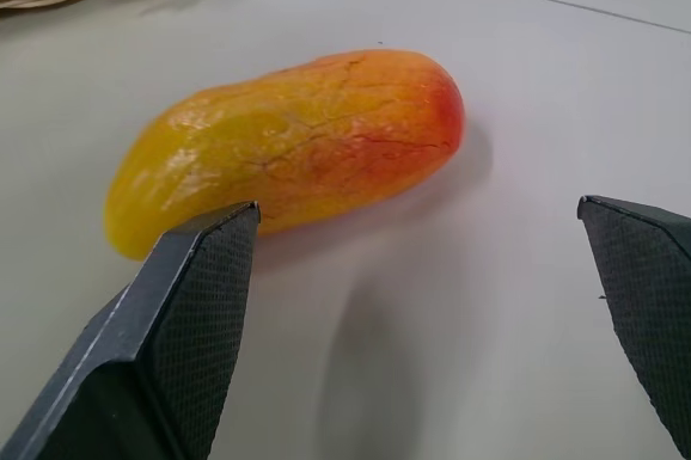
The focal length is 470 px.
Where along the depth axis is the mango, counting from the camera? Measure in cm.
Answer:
12.4
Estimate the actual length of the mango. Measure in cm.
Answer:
10.6
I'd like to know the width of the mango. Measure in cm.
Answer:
4.3
